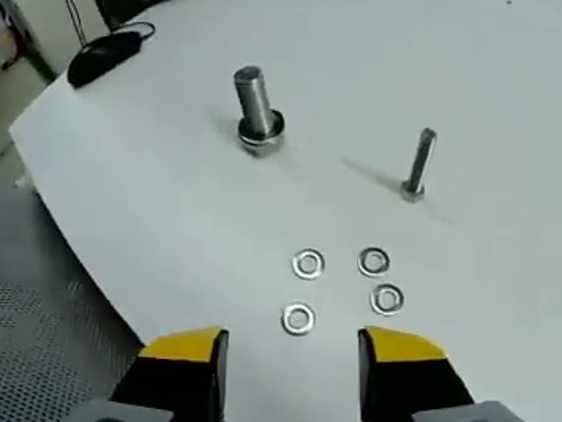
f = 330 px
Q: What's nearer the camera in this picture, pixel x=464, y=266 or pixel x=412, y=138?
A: From the camera's viewpoint, the closer of pixel x=464, y=266 and pixel x=412, y=138 is pixel x=464, y=266.
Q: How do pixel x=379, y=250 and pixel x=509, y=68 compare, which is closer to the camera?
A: From the camera's viewpoint, the closer of pixel x=379, y=250 and pixel x=509, y=68 is pixel x=379, y=250.
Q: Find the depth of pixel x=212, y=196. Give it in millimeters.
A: Pixel x=212, y=196 has a depth from the camera of 238 mm.
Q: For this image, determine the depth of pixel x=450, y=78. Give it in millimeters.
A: Looking through the camera, pixel x=450, y=78 is about 265 mm away.
